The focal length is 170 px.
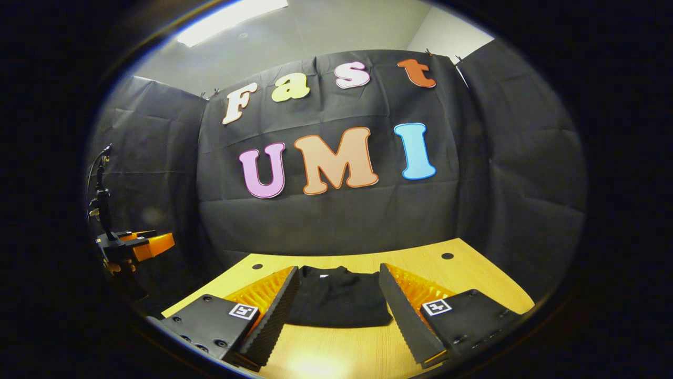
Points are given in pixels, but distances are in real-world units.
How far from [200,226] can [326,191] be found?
0.950m

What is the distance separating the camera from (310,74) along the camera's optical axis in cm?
71.2

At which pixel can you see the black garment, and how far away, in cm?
(336, 302), 45.3 cm

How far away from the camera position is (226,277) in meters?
0.629

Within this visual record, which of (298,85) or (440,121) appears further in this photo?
(298,85)

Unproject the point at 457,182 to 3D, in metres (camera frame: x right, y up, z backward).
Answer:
(0.602, 0.126, -0.674)

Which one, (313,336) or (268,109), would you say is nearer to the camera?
(313,336)

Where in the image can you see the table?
(473,279)

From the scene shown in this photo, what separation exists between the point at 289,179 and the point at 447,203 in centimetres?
78.2

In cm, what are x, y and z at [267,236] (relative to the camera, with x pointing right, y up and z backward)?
(-35.6, -18.7, -89.3)

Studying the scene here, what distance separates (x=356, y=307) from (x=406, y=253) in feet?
1.317

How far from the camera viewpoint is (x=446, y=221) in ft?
2.358

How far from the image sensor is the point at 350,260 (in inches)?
29.36

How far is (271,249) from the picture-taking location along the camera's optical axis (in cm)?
90.5

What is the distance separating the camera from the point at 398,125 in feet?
2.288

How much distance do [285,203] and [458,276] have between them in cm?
83.9

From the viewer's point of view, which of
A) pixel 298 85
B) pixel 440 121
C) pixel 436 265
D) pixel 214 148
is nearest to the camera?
pixel 436 265

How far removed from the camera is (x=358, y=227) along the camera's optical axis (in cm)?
80.9

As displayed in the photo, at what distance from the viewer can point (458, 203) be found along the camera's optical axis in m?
0.692
